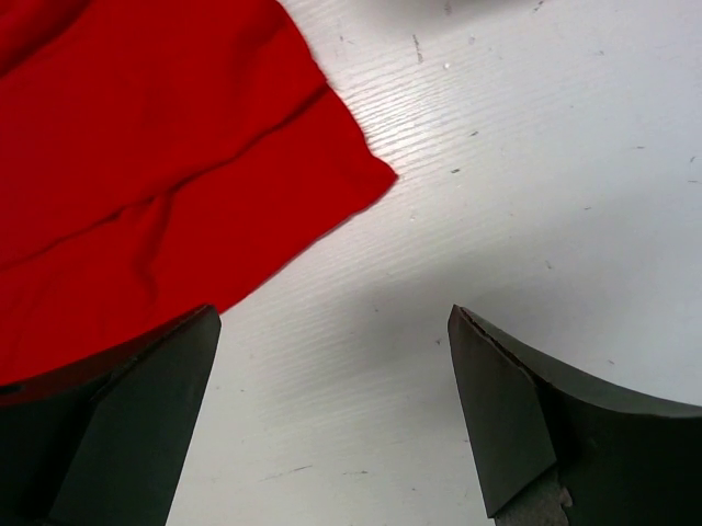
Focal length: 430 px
Question: How far does the cloth at pixel [143, 164] lie from the point of view of this shot? (Unit: millimetres) No need to be exact. Leave out the unit. It may not be in the frame, in which case answer 'not visible'.
Answer: 256

